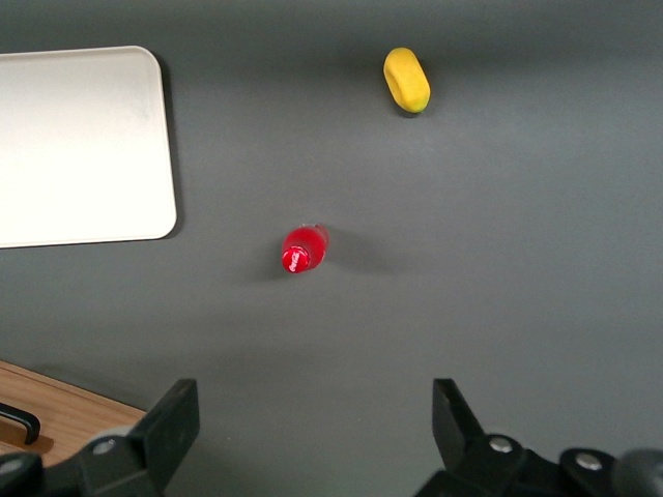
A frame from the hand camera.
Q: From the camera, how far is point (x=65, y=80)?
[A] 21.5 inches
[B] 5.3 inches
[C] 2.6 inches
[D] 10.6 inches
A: A
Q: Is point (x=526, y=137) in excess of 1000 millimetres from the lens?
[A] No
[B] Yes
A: A
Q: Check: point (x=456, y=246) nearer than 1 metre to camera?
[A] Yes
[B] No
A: A
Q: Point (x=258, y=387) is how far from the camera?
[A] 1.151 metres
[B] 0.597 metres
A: B
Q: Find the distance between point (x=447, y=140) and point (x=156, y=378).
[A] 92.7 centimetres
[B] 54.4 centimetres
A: B
